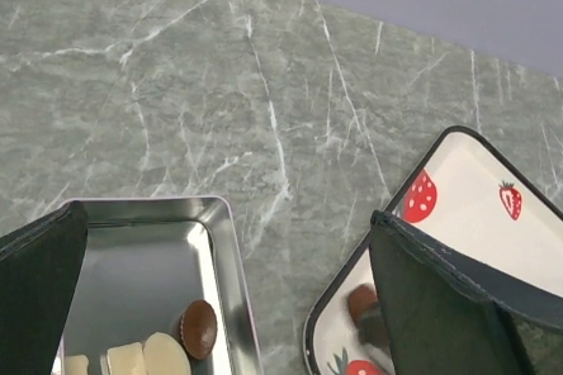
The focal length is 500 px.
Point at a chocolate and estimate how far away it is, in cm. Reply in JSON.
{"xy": [198, 322], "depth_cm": 32.9}
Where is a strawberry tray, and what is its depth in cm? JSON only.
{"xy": [465, 195], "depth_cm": 51.7}
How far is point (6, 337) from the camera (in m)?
0.102
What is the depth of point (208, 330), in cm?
32.9
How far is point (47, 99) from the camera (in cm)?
38.7
